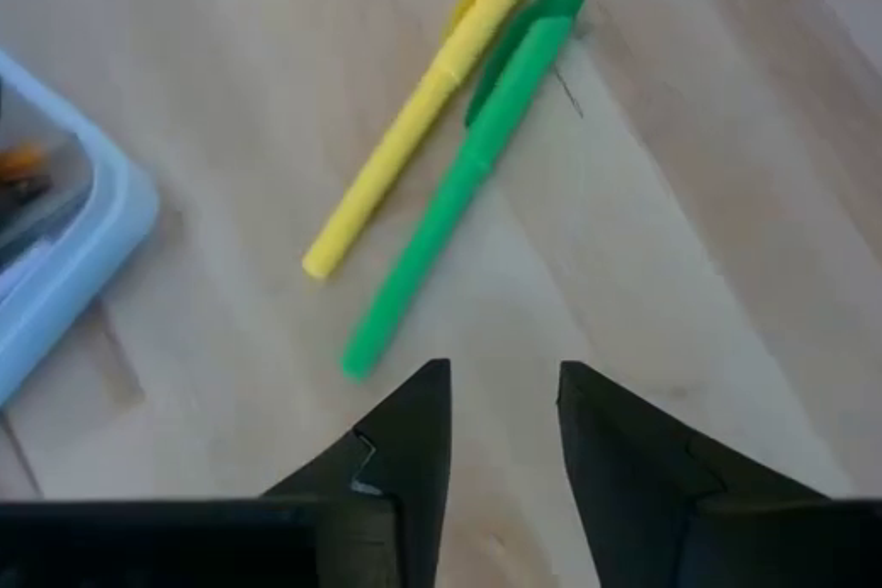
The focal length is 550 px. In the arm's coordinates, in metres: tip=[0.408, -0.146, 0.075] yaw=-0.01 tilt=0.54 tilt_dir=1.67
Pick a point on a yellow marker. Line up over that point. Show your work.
Yellow marker: at (488, 2)
Going straight down, the gripper lands at: (503, 388)
Offset right in the picture ≈ -0.002 m
Offset up in the picture ≈ 0.128 m
Picture right, in the arm's axes = (cos(yaw), sin(yaw)) = (cos(-0.01), sin(-0.01)) = (1.000, -0.010)
Picture up, in the arm's axes = (-sin(yaw), cos(yaw)) = (0.010, 1.000)
Move = offset right × picture right + offset up × picture up = -0.002 × (1.000, -0.010) + 0.128 × (0.010, 1.000) = (-0.001, 0.128) m
New position = tip + move = (0.408, -0.146) + (-0.001, 0.128) = (0.407, -0.018) m
Distance to move = √((-0.001)² + 0.128²) = 0.128 m
Lined up before moving (within 0.02 m)? 0.128 ≥ 0.02, so no
